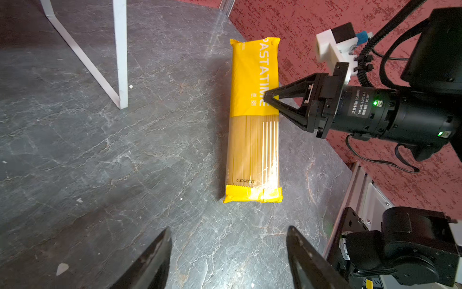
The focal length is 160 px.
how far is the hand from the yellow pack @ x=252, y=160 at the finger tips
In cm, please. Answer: 16.0 centimeters
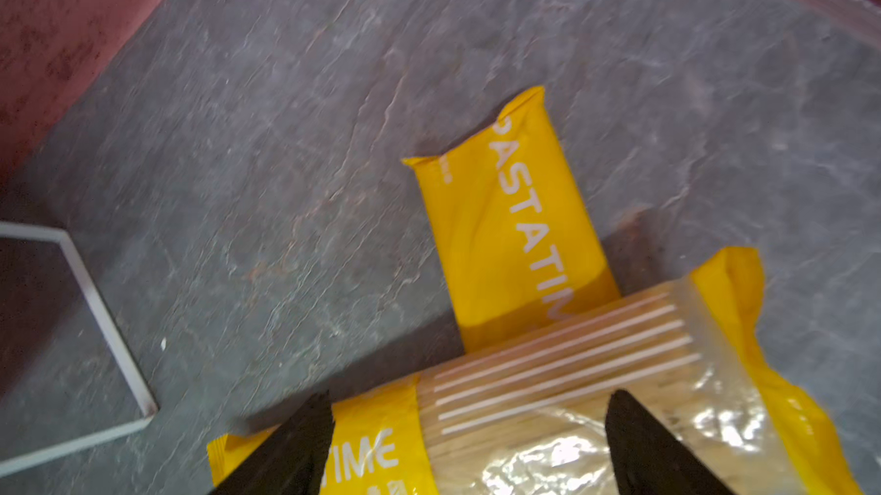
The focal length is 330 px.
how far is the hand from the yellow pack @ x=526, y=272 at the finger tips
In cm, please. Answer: 8.4 centimeters
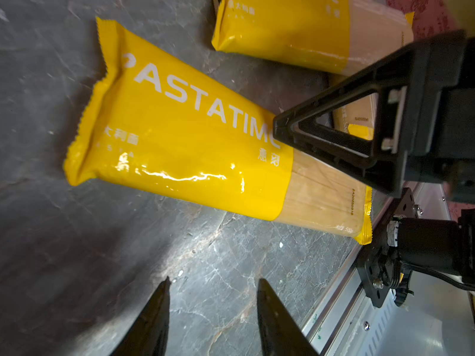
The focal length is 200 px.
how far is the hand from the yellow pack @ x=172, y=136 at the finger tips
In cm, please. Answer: 8.0 centimeters
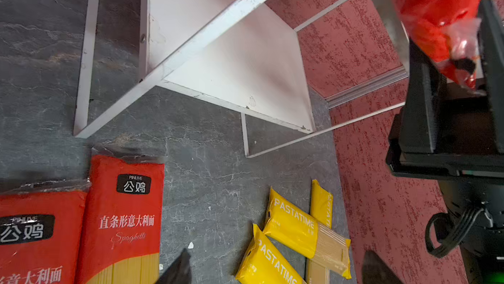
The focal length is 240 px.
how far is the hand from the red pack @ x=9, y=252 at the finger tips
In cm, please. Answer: 24.6 centimeters
